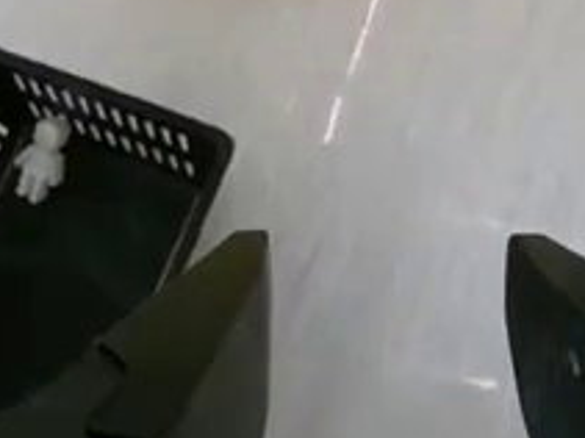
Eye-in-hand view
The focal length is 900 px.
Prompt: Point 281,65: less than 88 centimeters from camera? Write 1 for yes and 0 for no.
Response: 1

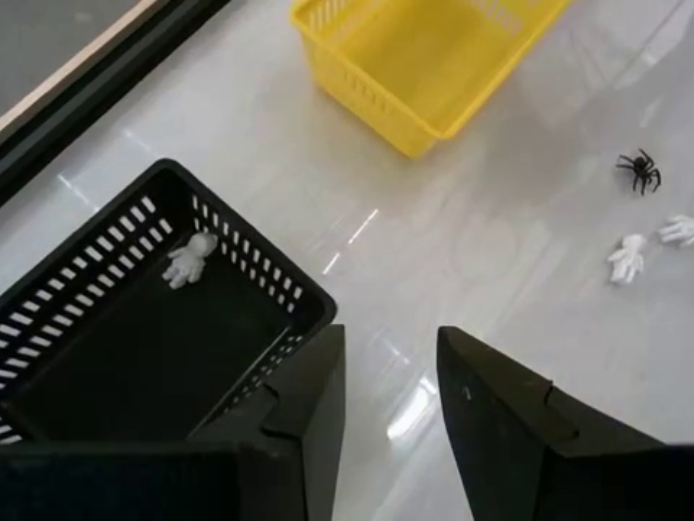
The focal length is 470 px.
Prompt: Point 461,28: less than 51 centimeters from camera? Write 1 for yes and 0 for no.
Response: 1

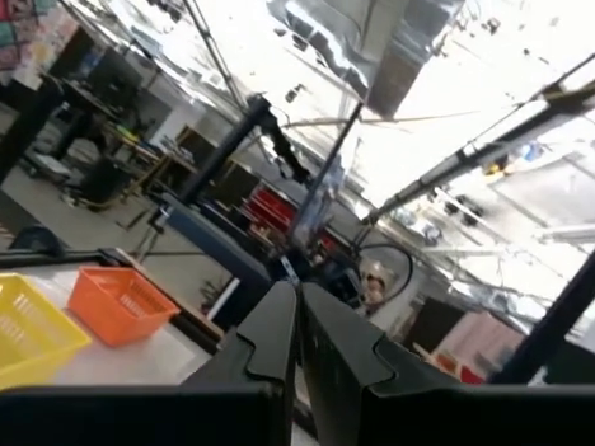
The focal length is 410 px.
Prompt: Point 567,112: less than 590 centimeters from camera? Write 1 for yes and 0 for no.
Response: 1

